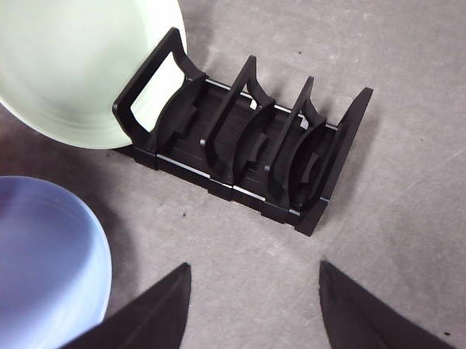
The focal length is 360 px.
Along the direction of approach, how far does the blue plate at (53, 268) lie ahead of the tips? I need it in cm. 15.7 centimeters
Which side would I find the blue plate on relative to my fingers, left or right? left
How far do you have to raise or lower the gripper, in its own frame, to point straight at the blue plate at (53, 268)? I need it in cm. 10.3 centimeters down
